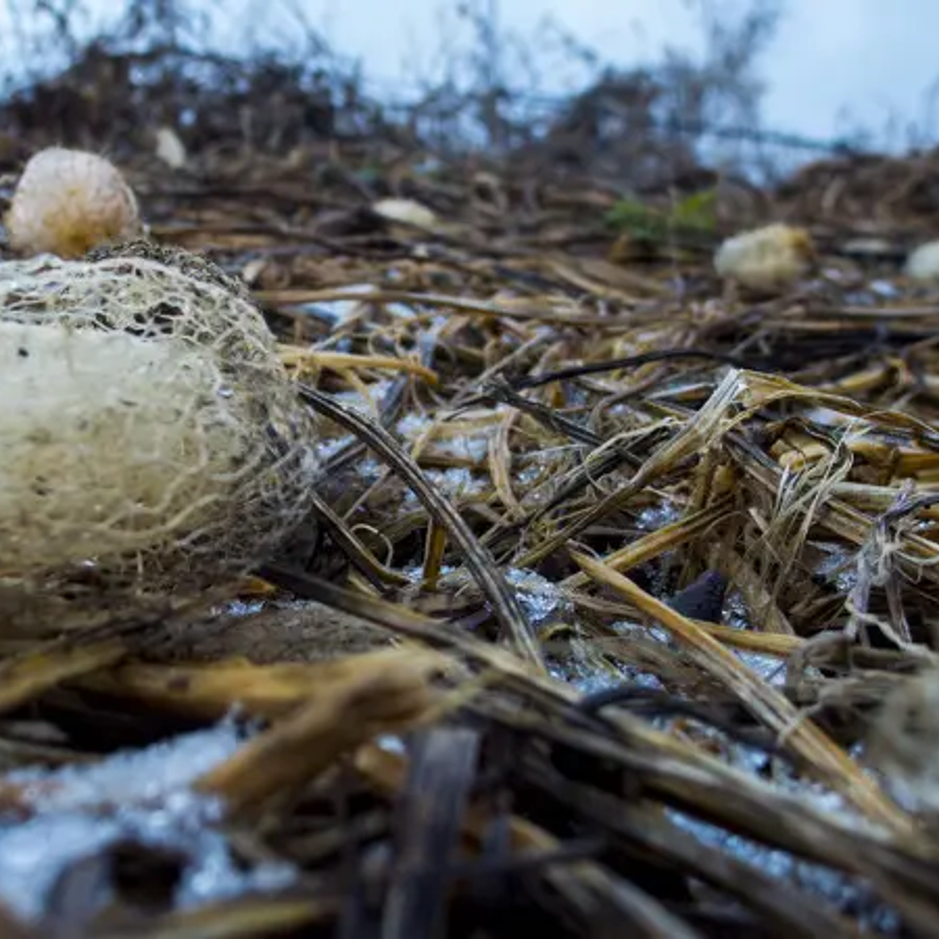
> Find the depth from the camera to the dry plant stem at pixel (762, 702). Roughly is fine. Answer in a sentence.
I'd estimate 14 centimetres.
